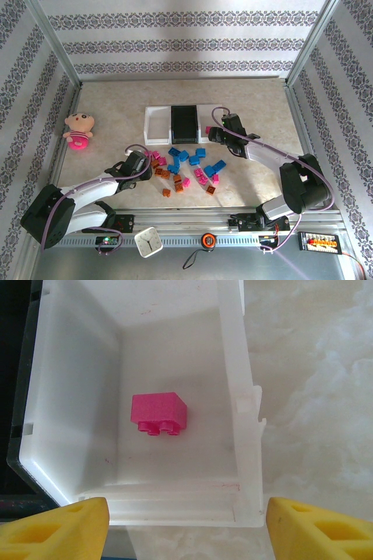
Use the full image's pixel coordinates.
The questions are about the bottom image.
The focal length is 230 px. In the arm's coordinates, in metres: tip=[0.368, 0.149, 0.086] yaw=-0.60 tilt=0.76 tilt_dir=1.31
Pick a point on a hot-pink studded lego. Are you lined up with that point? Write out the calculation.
Hot-pink studded lego: pixel (158, 413)
Going straight down, the gripper lands at: (207, 502)
Gap right in the picture ≈ -0.032 m
Gap up in the picture ≈ 0.056 m
Picture right, in the arm's axes = (cos(yaw), sin(yaw)) = (cos(-0.60), sin(-0.60)) = (0.825, -0.565)
Picture up, in the arm's axes = (-sin(yaw), cos(yaw)) = (0.565, 0.825)
Move = gap right × picture right + gap up × picture up = -0.032 × (0.825, -0.565) + 0.056 × (0.565, 0.825) = (0.005, 0.064) m
Goal = tip + move = (0.368, 0.149) + (0.005, 0.064) = (0.373, 0.213) m
Distance to move = √(0.005² + 0.064²) = 0.064 m
Lined up (within 0.02 m)? 0.064 ≥ 0.02, so no
